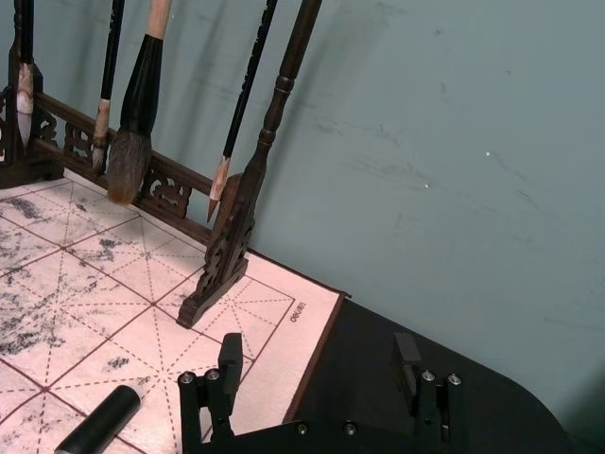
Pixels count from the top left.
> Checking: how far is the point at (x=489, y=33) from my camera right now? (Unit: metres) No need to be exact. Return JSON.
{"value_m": 0.32}
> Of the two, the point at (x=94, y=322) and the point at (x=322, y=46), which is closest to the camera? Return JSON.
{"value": "point at (x=94, y=322)"}
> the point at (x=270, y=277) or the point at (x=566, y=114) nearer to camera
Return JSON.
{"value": "point at (x=566, y=114)"}
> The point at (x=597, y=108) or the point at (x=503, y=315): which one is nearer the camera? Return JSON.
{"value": "point at (x=597, y=108)"}
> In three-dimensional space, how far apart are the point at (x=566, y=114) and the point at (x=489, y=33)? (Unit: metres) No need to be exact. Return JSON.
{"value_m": 0.10}
